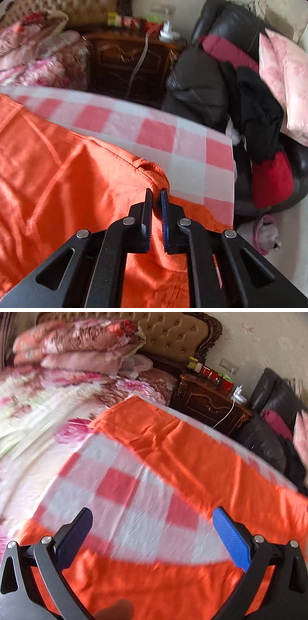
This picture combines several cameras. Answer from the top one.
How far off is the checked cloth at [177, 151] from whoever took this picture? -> 8.6 in
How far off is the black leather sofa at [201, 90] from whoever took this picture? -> 14.1 in
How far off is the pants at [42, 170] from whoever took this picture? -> 6.0 in
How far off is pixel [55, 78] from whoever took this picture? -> 21.3 in
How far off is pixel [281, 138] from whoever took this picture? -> 13.9 in
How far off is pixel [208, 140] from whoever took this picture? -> 9.6 in
